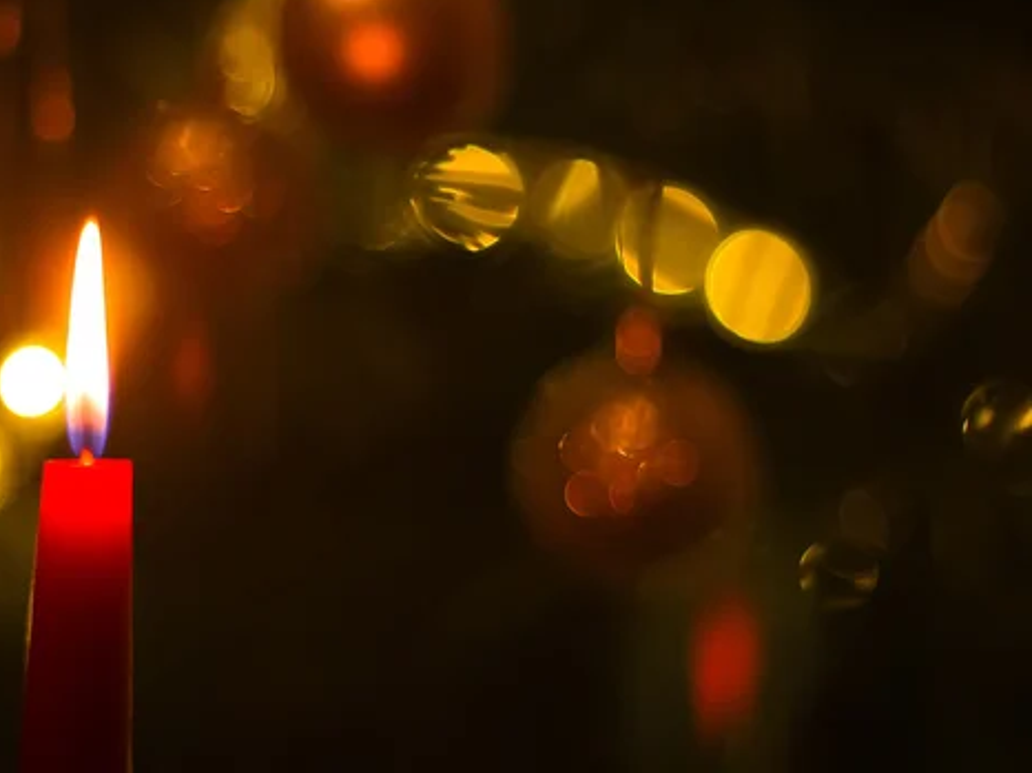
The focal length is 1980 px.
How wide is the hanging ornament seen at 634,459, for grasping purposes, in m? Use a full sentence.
The width across the hanging ornament seen at 634,459 works out to 0.059 m.
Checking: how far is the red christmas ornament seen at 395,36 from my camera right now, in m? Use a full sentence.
The depth at the red christmas ornament seen at 395,36 is 0.512 m.
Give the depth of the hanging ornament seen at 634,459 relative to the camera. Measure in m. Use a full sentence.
The range from the camera to the hanging ornament seen at 634,459 is 0.535 m.
